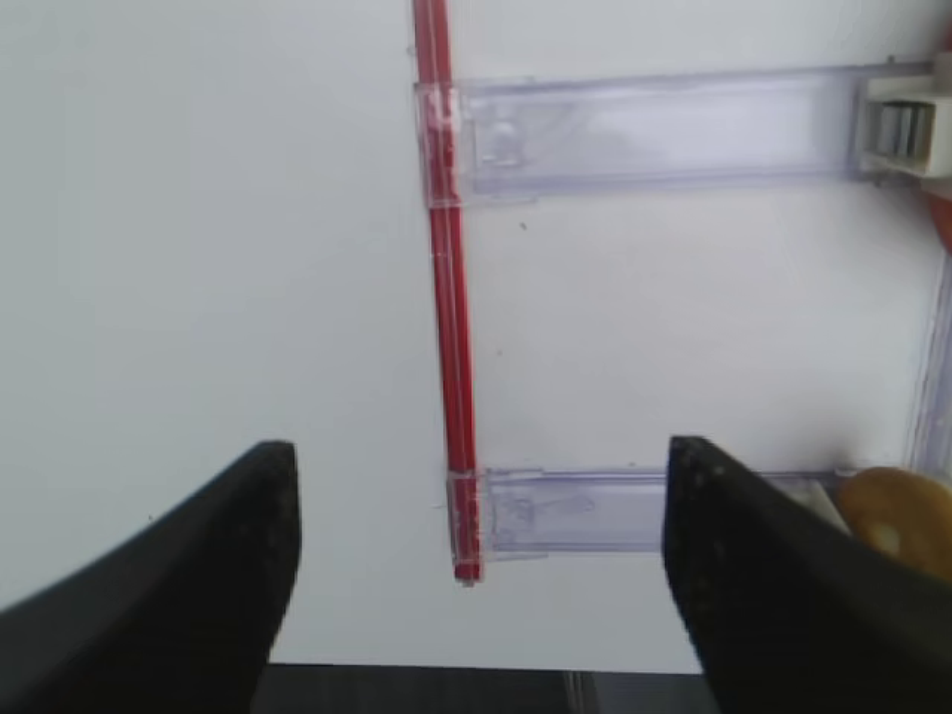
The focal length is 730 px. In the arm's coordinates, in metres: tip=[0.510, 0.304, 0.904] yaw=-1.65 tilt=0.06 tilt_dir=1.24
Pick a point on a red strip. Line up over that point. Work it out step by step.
Red strip: pixel (427, 58)
Going straight down, the gripper lands at: (500, 266)
Gap right in the picture ≈ -0.023 m
Gap up in the picture ≈ 0.066 m
Picture right, in the arm's axes = (cos(yaw), sin(yaw)) = (cos(-1.65), sin(-1.65)) = (-0.079, -0.997)
Picture up, in the arm's axes = (-sin(yaw), cos(yaw)) = (0.997, -0.079)
Move = gap right × picture right + gap up × picture up = -0.023 × (-0.079, -0.997) + 0.066 × (0.997, -0.079) = (0.068, 0.018) m
New position = tip + move = (0.510, 0.304) + (0.068, 0.018) = (0.578, 0.322) m
Length of the move = √(0.068² + 0.018²) = 0.070 m
Lined up before the move (within 0.02 m)? 0.070 ≥ 0.02, so no
